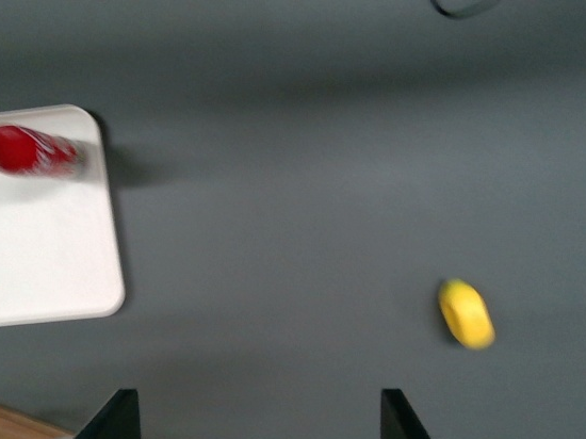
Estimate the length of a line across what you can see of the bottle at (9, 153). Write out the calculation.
Actual span: about 4.9 cm
Opposite edges: (8, 173), (12, 124)
Span in pixels = sqrt((12 - 8)^2 + (173 - 124)^2) = 49 px
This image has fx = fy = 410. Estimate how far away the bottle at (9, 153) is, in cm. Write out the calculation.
Depth = focal length * actual span / span in pixels = 410 * 4.9 / 49 = 41.0 cm
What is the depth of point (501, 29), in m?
0.49
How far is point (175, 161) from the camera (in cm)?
51.9
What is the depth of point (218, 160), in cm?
51.7
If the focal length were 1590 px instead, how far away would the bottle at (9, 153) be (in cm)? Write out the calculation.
Depth = focal length * actual span / span in pixels = 1590 * 4.9 / 49 = 159.0 cm
